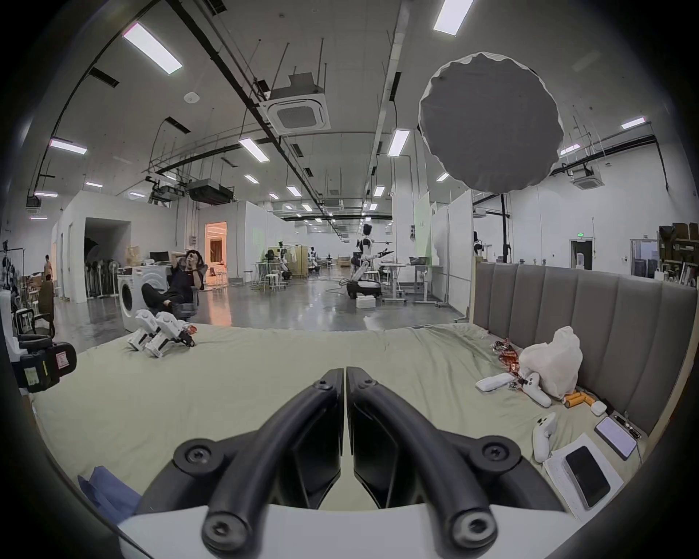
<question>Less than 0.94 m from the camera: is that where the point at x=468, y=411 is? Return a boolean.</question>
<answer>true</answer>
<question>What's the camera-distance offset of the point at x=201, y=319 beyond the point at x=511, y=349? A rough figure will do.</question>
<answer>about 2.14 m</answer>
<question>What's the z-distance of the point at x=237, y=334 from the camera? A rough figure will do.</question>
<answer>about 0.94 m</answer>
<question>What's the as-the-crow-flies distance from the point at x=303, y=210 to the point at x=495, y=305? A rough figure will do.</question>
<answer>about 7.38 m</answer>
